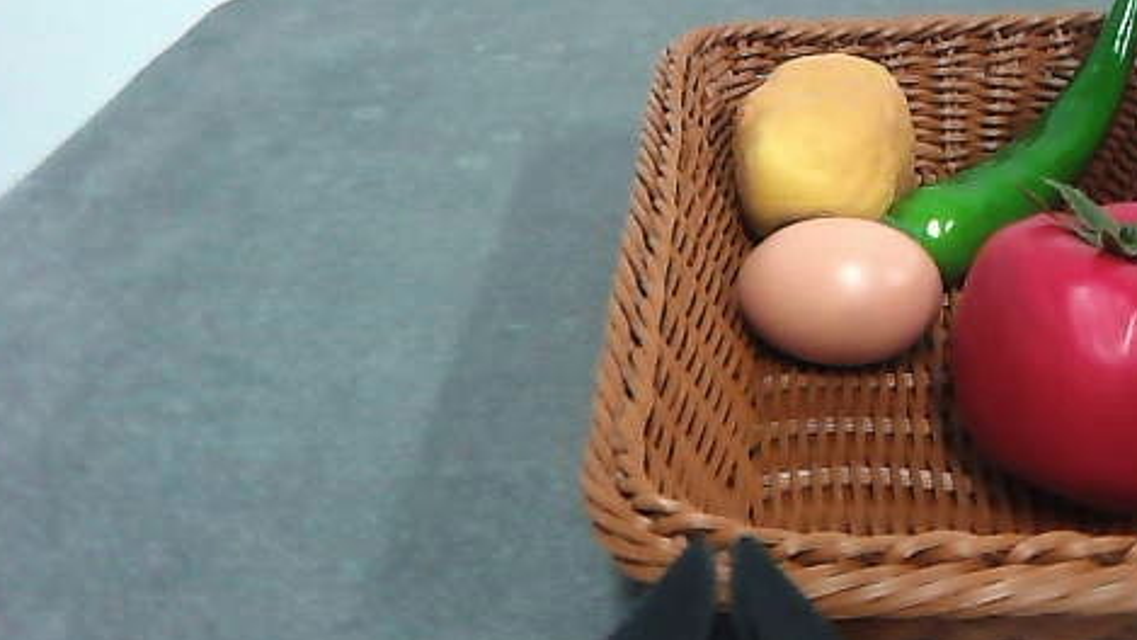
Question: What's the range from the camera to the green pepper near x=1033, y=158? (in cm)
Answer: around 37.7 centimetres

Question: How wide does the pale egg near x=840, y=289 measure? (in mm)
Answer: around 59 millimetres

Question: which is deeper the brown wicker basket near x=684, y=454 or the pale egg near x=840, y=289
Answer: the pale egg

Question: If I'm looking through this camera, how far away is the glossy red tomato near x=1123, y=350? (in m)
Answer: around 0.237 metres

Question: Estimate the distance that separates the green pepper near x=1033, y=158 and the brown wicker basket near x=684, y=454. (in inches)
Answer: around 7.4 inches

